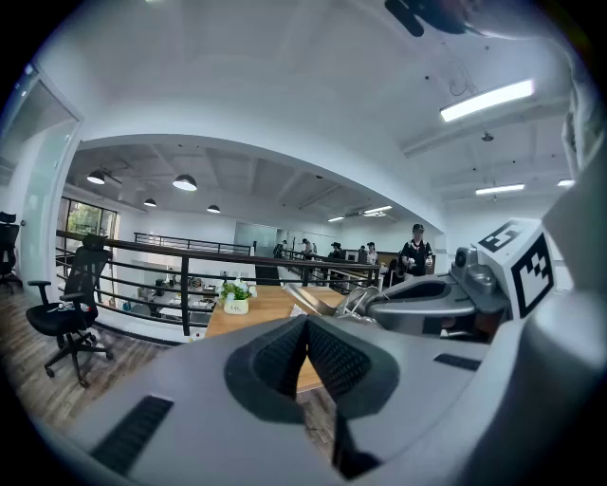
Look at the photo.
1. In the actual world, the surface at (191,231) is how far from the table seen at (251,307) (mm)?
Estimated: 6130 mm.
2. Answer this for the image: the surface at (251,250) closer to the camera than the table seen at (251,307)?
No.
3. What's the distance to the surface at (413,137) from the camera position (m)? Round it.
Depth: 2.00 m.
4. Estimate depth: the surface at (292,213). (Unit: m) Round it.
Looks like 6.19 m.
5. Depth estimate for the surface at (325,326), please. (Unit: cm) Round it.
Depth: 9 cm.
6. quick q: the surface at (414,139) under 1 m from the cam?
No.
